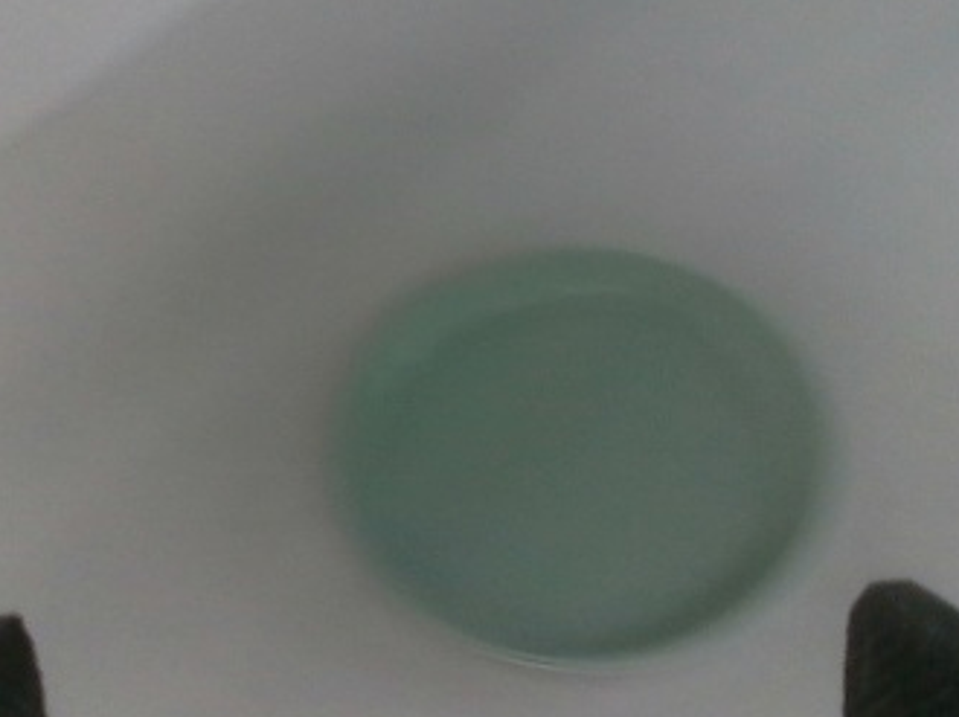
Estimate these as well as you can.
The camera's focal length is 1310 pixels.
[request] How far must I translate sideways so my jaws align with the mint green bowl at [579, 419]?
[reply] 0.063 metres to the right
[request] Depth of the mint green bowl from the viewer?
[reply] 0.528 metres
